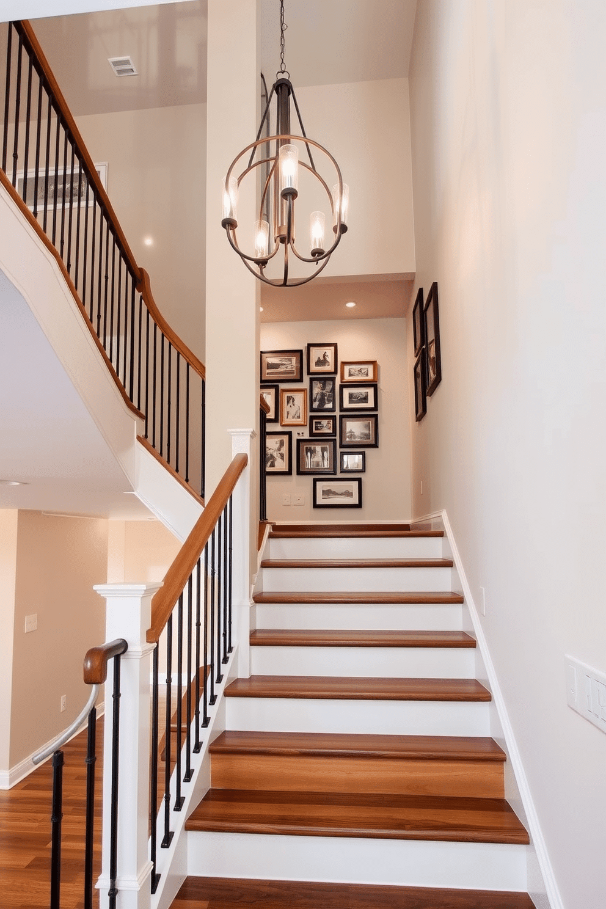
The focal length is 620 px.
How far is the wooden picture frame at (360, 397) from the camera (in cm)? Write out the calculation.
Endpoints: (339, 397), (377, 397)
Real size ~ 38.7 cm
Apparent size = 377 - 339 = 38 px
Depth = focal length * real size / apparent size = 620 * 38.7 / 38 = 631.4 cm
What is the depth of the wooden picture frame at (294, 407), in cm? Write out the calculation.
Endpoints: (292, 387), (292, 426)
Real size ~ 39.8 cm
Apparent size = 426 - 387 = 39 px
Depth = focal length * real size / apparent size = 620 * 39.8 / 39 = 632.7 cm
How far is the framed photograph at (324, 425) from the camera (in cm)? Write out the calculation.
Endpoints: (309, 425), (336, 425)
Real size ~ 27.9 cm
Apparent size = 336 - 309 = 27 px
Depth = focal length * real size / apparent size = 620 * 27.9 / 27 = 640.7 cm
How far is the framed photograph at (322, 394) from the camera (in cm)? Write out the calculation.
Endpoints: (322, 377), (322, 412)
Real size ~ 36.0 cm
Apparent size = 412 - 377 = 35 px
Depth = focal length * real size / apparent size = 620 * 36.0 / 35 = 637.7 cm
